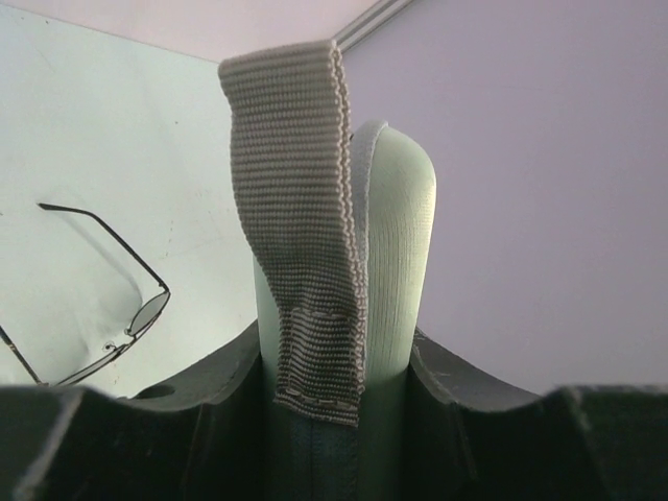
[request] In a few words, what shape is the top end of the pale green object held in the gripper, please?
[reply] Smoothly rounded.
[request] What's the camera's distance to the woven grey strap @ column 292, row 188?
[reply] 7.5 cm
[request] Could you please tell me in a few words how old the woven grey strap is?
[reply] Sorry, I can't tell its age.
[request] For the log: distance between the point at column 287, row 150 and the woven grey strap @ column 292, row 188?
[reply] 0.7 cm
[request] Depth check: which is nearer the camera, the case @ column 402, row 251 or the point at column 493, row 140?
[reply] the case @ column 402, row 251
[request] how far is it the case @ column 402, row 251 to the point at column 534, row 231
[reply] 68.5 cm
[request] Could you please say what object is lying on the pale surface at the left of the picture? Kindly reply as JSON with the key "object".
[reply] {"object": "a pair of glasses"}
